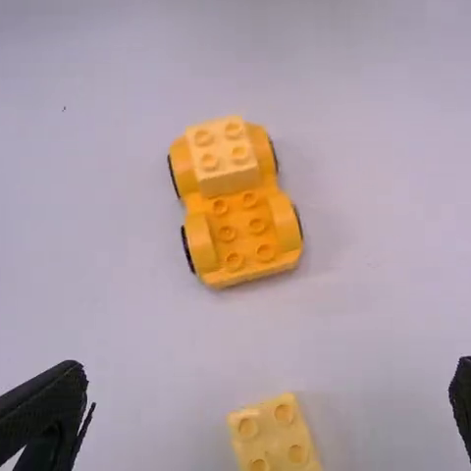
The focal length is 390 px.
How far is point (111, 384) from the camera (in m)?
0.191
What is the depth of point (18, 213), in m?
0.232
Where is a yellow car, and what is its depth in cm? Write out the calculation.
Position in the image: (240, 231)
Edges: (210, 120), (253, 277)
Apparent span = √((253 - 210)² + (277 - 120)²) = 163 px
Actual span ≈ 8.9 cm
Depth = focal length × actual span / apparent span = 390 × 8.9 / 163 = 21.3 cm
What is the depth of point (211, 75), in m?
0.280
